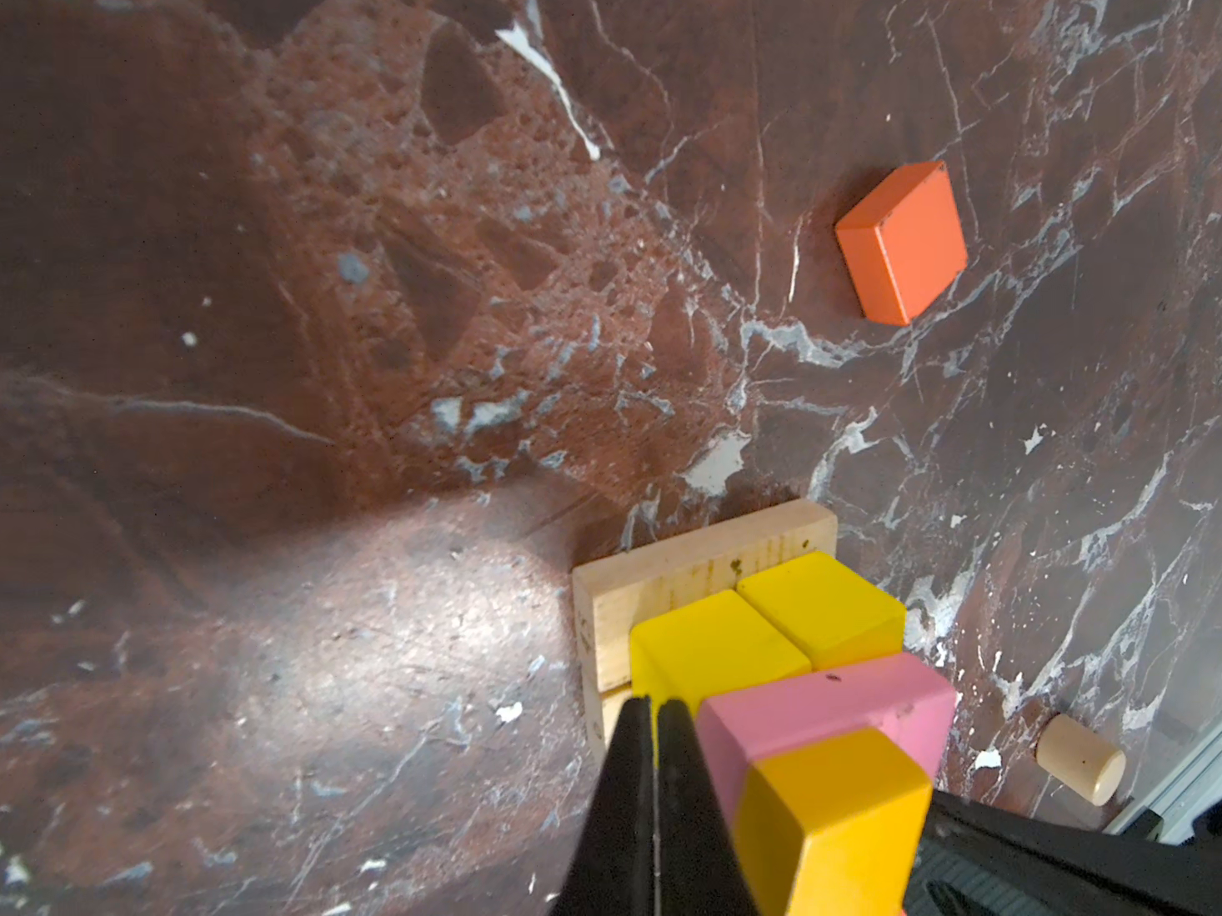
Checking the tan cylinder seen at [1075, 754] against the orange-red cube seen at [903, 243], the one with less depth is the orange-red cube.
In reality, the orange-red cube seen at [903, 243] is 3cm wide.
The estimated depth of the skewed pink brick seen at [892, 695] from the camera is 11cm.
